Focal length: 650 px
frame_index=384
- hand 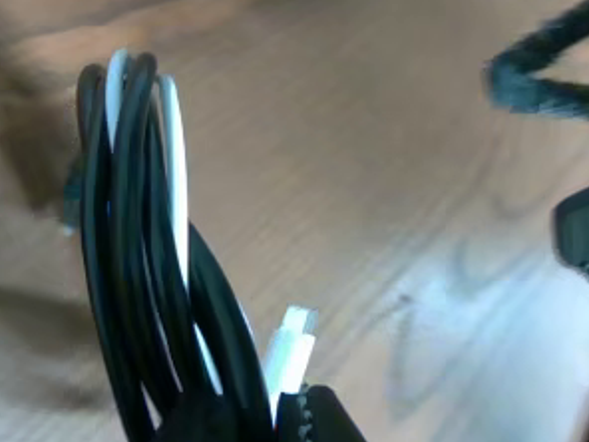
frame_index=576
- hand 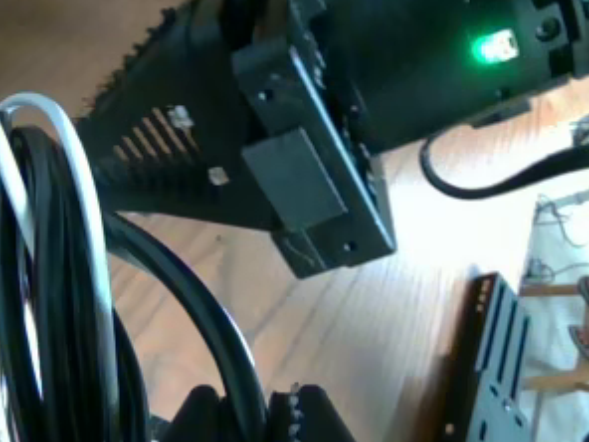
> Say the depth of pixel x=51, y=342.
104 mm
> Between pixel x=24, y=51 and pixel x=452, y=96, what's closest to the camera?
pixel x=452, y=96
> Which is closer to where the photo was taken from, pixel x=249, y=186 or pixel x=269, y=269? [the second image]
pixel x=249, y=186
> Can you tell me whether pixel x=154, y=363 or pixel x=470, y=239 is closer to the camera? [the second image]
pixel x=154, y=363
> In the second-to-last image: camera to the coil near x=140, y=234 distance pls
96 mm
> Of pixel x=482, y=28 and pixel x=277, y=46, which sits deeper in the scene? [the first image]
pixel x=482, y=28
